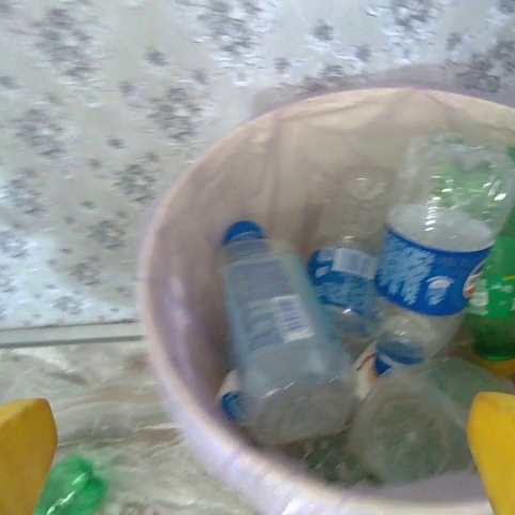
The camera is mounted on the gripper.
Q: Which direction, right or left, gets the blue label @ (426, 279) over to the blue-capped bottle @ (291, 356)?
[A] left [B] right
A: [A] left
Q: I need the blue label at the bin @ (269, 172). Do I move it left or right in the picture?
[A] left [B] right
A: [A] left
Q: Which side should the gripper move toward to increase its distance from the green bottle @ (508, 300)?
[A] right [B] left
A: [B] left
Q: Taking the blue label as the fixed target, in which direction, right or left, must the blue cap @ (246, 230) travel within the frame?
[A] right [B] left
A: [A] right
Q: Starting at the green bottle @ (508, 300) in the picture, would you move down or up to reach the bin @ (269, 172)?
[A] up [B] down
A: [A] up
